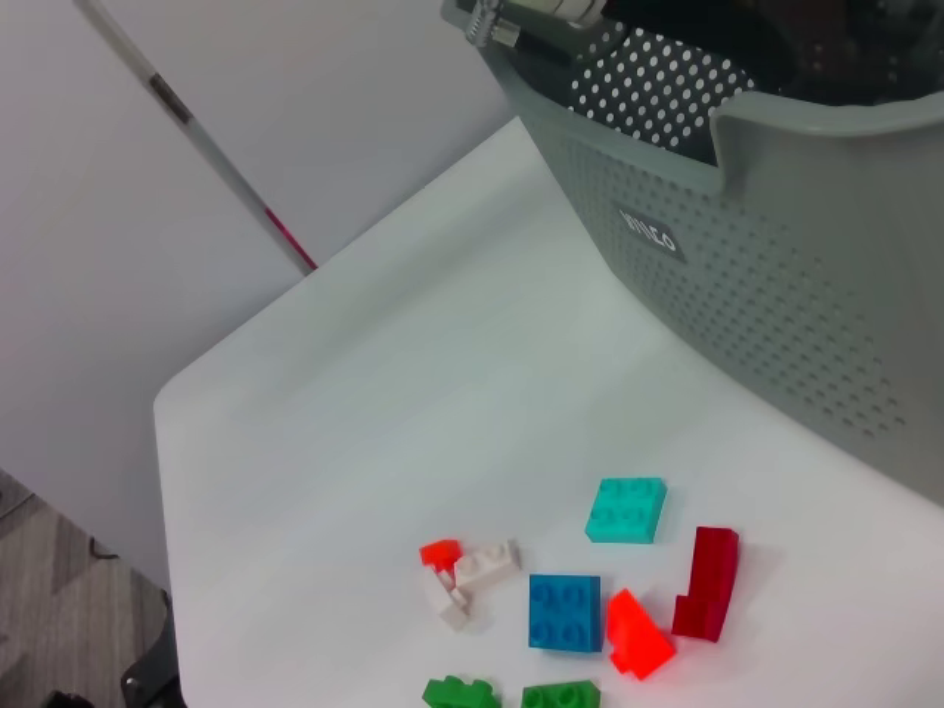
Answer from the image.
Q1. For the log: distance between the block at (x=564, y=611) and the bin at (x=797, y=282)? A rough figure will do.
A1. 17 centimeters.

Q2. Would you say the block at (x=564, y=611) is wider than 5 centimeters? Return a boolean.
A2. False

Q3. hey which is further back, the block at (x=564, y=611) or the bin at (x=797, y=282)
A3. The block.

